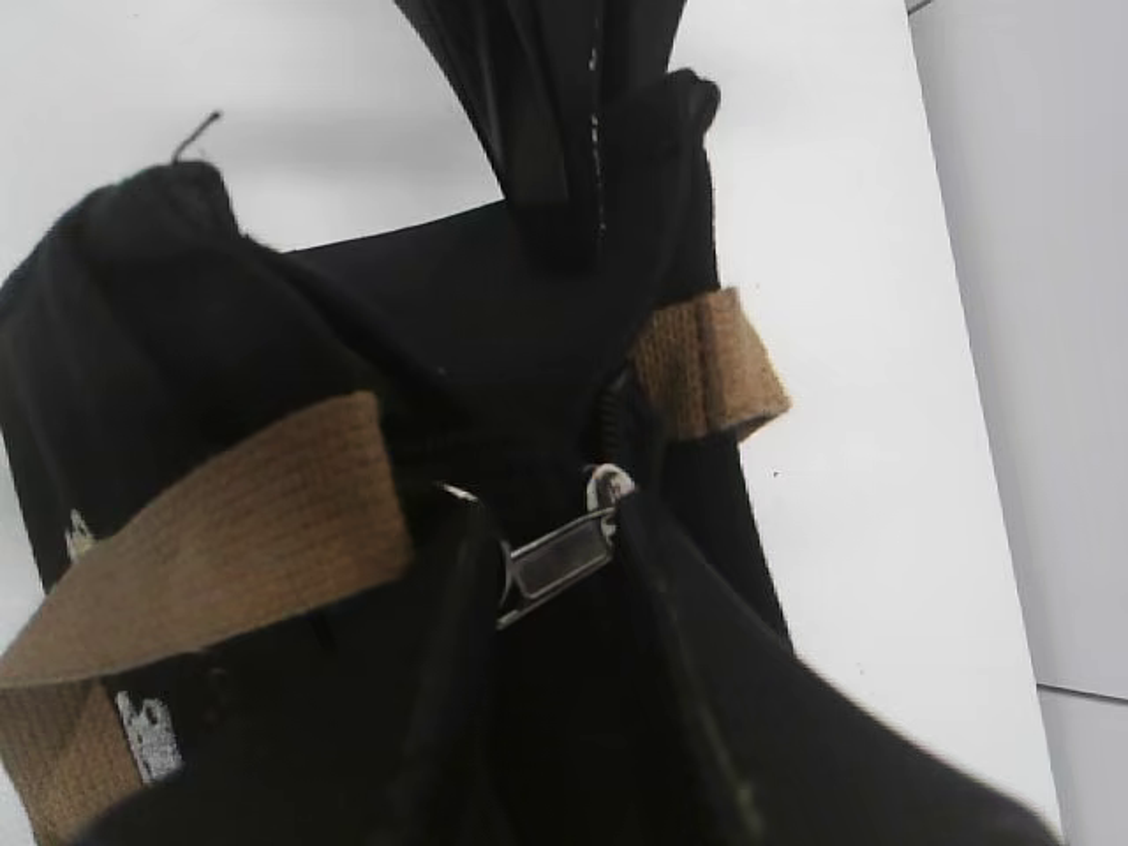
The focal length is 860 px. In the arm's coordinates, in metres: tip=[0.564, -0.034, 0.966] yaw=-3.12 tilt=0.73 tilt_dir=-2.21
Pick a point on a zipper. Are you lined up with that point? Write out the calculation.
Zipper: pixel (607, 413)
Where the gripper would land if lowered straight down: (539, 570)
Offset right in the picture ≈ 0.019 m
Offset up in the picture ≈ 0.025 m
Picture right, in the arm's axes = (cos(yaw), sin(yaw)) = (cos(-3.12), sin(-3.12)) = (-1.000, -0.022)
Picture up, in the arm's axes = (-sin(yaw), cos(yaw)) = (0.022, -1.000)
Move = offset right * picture right + offset up * picture up = 0.019 * (-1.000, -0.022) + 0.025 * (0.022, -1.000) = (-0.018, -0.025) m
New position = tip + move = (0.564, -0.034) + (-0.018, -0.025) = (0.546, -0.059) m
Length of the move = sqrt((-0.018)^2 + (-0.025)^2) = 0.031 m
Lined up (within 0.02 m)? 0.031 >= 0.02, so no
